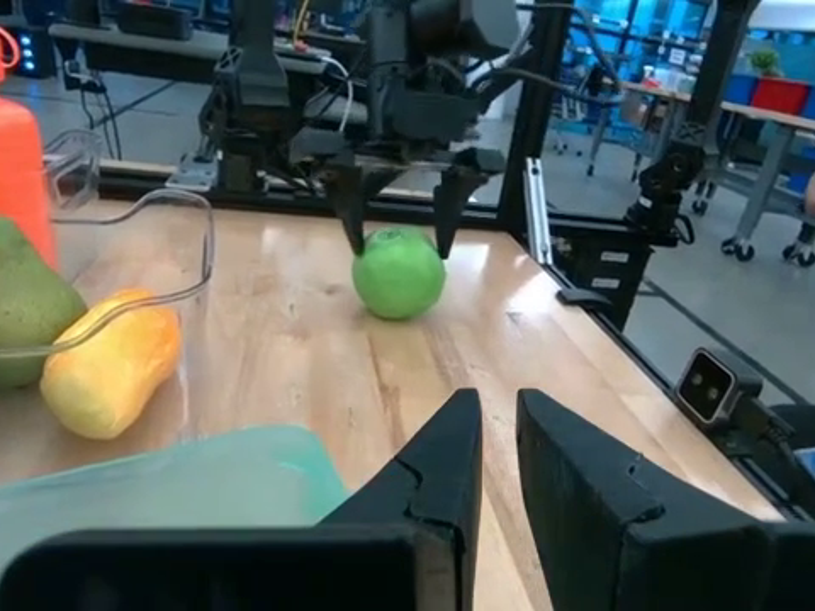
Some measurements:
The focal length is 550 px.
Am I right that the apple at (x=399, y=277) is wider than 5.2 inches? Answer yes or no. no
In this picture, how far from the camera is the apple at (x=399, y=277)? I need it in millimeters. 455 millimeters, roughly.
